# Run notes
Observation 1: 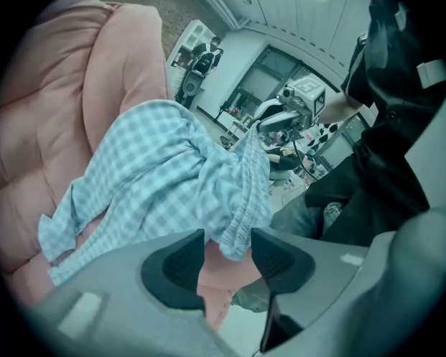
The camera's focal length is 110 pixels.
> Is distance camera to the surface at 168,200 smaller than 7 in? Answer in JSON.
{"result": true}
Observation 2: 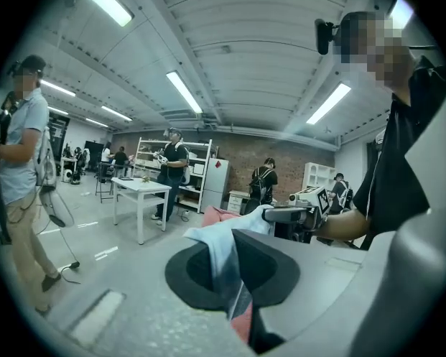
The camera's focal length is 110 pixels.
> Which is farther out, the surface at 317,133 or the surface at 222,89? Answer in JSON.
{"result": "surface at 317,133"}
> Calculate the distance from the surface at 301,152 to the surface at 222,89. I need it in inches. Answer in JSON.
{"result_in": 113.0}
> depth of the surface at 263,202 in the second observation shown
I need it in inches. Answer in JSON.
{"result_in": 75.5}
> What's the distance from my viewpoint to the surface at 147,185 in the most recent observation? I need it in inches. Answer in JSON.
{"result_in": 55.7}
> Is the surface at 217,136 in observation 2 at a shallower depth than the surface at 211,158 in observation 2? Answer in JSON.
{"result": false}
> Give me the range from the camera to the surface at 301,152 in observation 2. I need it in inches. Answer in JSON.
{"result_in": 114.5}
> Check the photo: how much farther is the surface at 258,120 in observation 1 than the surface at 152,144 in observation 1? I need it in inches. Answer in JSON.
{"result_in": 2.6}
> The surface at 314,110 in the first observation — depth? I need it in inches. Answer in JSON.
{"result_in": 6.5}
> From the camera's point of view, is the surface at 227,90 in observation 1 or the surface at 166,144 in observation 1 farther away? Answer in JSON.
{"result": "surface at 227,90 in observation 1"}
